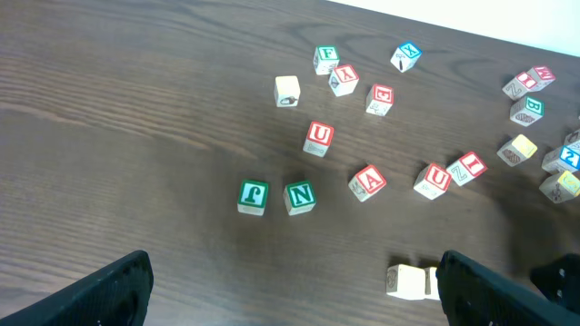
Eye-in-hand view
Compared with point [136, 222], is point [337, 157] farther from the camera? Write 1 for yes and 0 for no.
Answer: 1
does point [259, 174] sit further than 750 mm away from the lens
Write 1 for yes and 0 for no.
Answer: 0
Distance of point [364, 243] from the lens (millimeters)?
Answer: In this image, the depth of point [364, 243] is roughly 352 mm.
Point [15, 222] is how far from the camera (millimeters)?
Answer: The distance between the camera and point [15, 222] comes out to 315 mm.
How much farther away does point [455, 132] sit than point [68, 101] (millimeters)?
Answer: The distance from the camera to point [455, 132] exceeds that to point [68, 101] by 58 mm.
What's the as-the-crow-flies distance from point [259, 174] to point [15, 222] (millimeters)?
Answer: From point [259, 174] to point [15, 222] it is 267 mm.
